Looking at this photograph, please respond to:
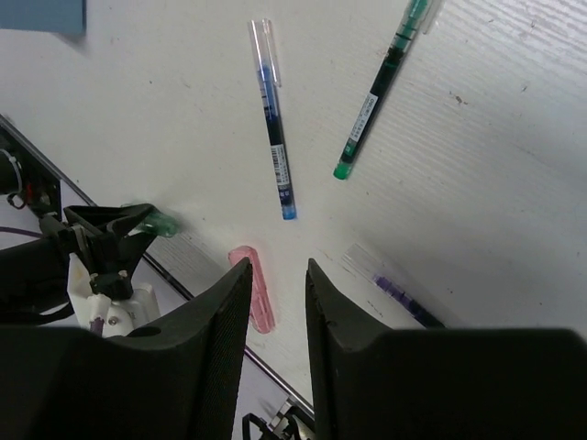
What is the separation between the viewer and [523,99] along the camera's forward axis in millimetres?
179

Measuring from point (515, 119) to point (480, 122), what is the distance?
1.7cm

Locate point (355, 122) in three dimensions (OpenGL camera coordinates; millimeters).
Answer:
(40, 66, -231)

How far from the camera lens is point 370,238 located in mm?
253

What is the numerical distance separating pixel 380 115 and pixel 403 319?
14.4 centimetres

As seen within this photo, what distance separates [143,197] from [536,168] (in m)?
0.35

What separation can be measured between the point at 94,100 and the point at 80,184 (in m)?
0.13

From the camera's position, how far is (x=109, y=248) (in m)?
0.27

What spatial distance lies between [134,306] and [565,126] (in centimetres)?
27.0

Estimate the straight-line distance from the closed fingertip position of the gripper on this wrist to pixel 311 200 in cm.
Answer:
12.7

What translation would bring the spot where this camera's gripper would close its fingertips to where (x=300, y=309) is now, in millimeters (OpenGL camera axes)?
(12, -57, -164)

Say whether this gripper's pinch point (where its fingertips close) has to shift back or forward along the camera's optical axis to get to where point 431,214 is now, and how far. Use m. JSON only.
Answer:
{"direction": "forward", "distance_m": 0.074}

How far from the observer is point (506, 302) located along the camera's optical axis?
21.6 cm

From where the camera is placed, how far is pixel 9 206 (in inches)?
24.30

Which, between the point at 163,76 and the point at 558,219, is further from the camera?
the point at 163,76

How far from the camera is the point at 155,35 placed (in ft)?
0.99

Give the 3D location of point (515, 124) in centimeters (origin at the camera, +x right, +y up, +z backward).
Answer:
(11.5, 5.3, -18.4)

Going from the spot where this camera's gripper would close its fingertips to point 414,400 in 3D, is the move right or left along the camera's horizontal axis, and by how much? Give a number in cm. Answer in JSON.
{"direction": "right", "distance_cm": 1.6}

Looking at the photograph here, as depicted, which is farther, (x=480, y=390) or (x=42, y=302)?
(x=42, y=302)

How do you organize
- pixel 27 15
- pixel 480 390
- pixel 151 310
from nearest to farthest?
pixel 480 390, pixel 151 310, pixel 27 15

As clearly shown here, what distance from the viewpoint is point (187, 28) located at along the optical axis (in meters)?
0.28

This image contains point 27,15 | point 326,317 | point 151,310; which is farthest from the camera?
point 27,15

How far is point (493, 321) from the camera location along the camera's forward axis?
0.735 ft

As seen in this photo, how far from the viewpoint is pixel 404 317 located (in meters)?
0.26

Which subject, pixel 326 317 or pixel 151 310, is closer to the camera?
pixel 326 317

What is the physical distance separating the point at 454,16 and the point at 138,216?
306 millimetres

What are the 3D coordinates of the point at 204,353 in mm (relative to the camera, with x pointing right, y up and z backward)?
(-17, -25, -69)
